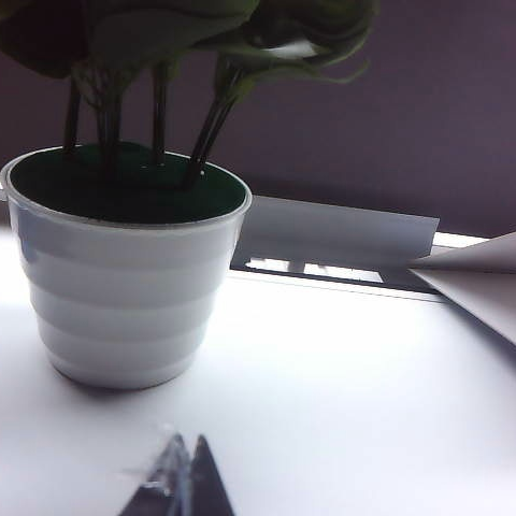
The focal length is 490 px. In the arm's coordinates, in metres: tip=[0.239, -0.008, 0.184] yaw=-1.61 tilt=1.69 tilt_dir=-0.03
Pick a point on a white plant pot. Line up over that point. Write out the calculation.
White plant pot: pixel (127, 274)
Going straight down, the gripper lands: below the image
Gap right in the image ≈ -0.050 m
Gap up in the image ≈ 0.184 m
Image right, in the arm's axes = (cos(yaw), sin(yaw)) = (cos(-1.61), sin(-1.61)) = (-0.039, -0.999)
Image up, in the arm's axes = (-sin(yaw), cos(yaw)) = (0.999, -0.039)
Move = gap right * image right + gap up * image up = -0.050 * (-0.039, -0.999) + 0.184 * (0.999, -0.039) = (0.186, 0.043) m
Target = tip + move = (0.239, -0.008) + (0.186, 0.043) = (0.425, 0.035) m
Length of the move = sqrt(0.186^2 + 0.043^2) = 0.191 m
Lined up already (within 0.02 m)? 0.191 >= 0.02, so no
